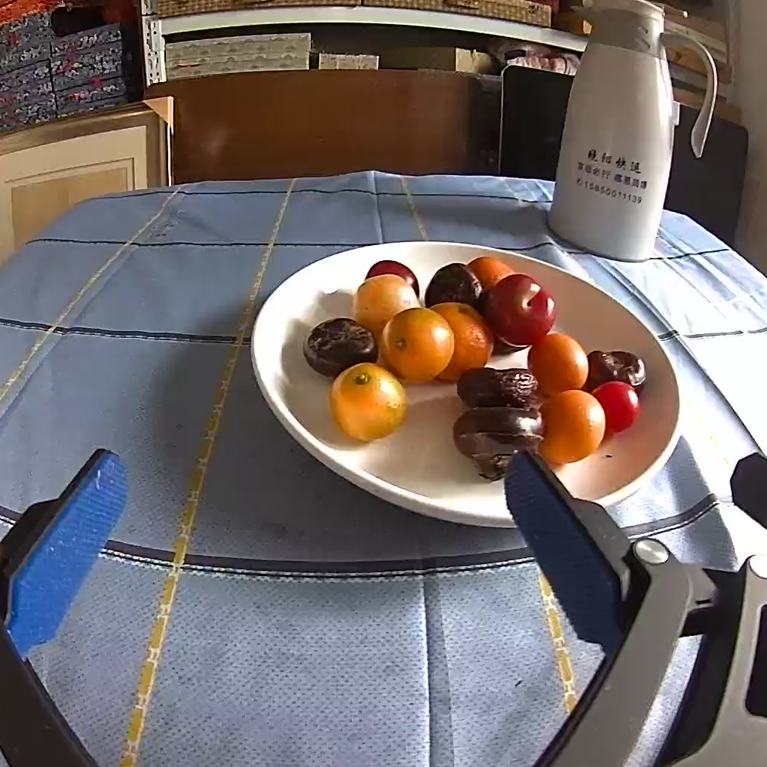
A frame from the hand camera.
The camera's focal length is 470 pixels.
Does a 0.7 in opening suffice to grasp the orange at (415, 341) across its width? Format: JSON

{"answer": false}

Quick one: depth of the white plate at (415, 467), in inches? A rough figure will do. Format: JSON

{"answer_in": 8}

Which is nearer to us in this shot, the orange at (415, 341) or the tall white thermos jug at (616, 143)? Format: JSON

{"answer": "orange"}

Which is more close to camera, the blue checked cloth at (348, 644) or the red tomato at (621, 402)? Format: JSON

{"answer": "blue checked cloth"}

